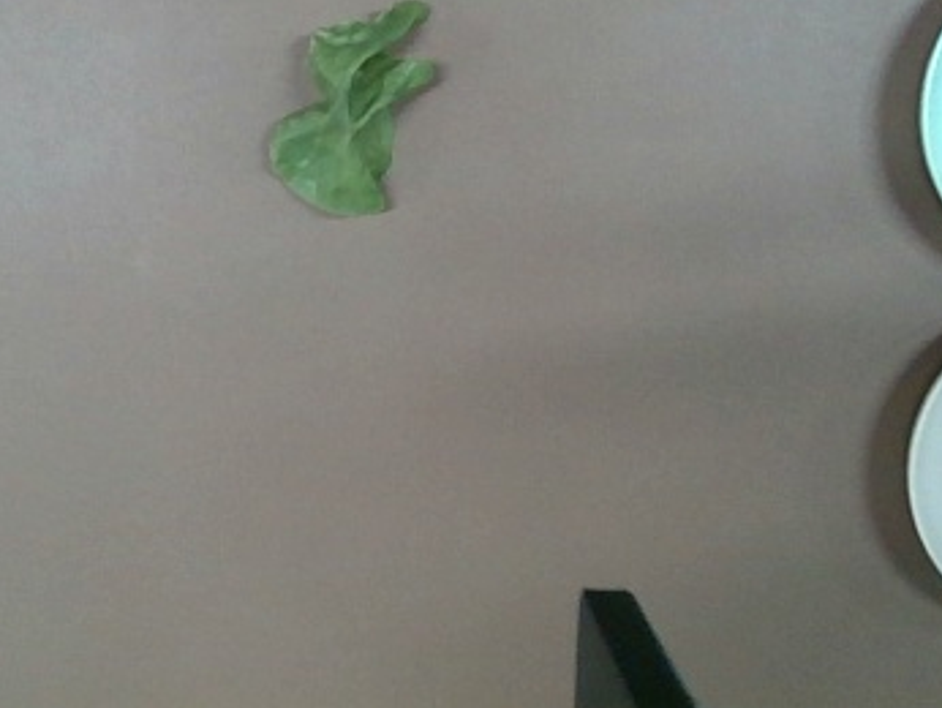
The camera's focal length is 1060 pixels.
- With 0.9m more along my pointing direction, would I still be short of the green lettuce at (330,151)? Write 1 for yes and 0 for no.
- 0
- In the camera's picture, would you move the gripper up or down to point at the green lettuce at (330,151)?
- It's up.
